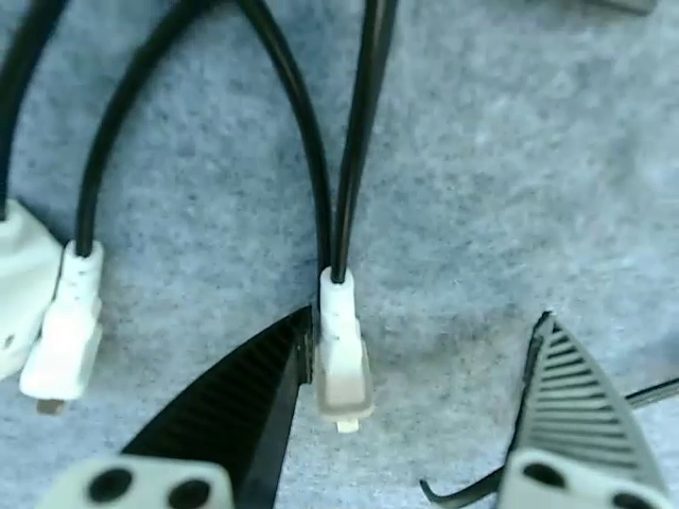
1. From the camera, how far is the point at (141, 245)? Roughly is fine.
11 centimeters.
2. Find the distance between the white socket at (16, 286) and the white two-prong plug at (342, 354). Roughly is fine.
7 centimeters.
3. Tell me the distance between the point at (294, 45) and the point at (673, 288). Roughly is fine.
11 centimeters.
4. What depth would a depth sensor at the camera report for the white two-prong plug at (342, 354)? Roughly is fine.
12 centimeters.
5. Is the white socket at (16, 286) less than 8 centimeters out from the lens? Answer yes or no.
No.
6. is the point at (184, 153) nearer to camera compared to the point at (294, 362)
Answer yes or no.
Yes.
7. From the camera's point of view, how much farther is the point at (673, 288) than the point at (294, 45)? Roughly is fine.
4 centimeters.
